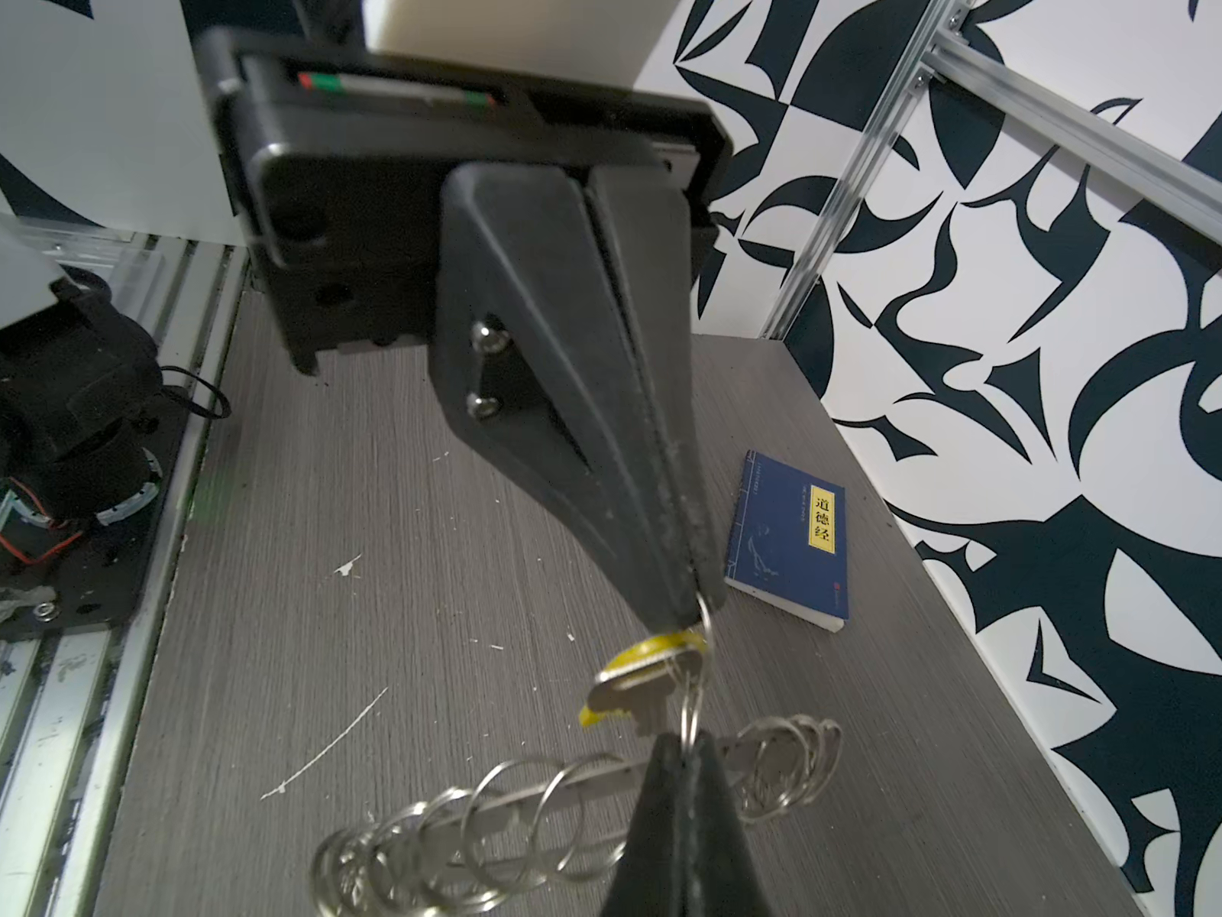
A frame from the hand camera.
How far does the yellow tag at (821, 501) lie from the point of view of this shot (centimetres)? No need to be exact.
About 61 centimetres.
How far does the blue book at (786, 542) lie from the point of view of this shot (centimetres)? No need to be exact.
About 55 centimetres.
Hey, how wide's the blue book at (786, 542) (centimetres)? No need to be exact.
About 13 centimetres.
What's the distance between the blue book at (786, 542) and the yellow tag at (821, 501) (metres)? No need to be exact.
About 0.09 metres.
